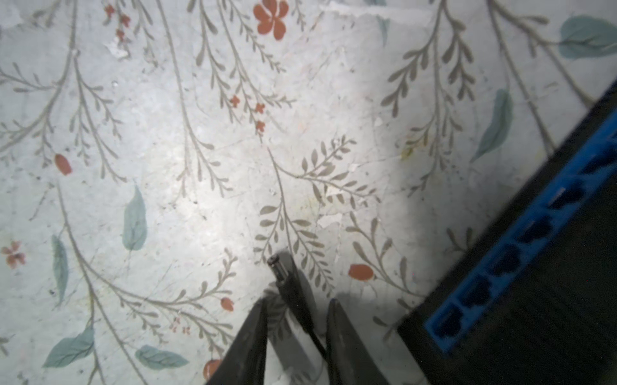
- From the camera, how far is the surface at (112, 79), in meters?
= 0.084
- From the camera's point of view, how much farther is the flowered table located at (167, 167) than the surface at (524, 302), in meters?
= 0.021
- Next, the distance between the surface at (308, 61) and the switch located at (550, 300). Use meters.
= 0.109
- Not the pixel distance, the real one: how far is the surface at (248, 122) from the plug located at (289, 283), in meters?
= 0.066
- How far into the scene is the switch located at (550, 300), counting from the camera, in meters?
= 0.067
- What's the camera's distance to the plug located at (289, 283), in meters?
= 0.094
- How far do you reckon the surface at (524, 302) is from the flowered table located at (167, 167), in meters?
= 0.132
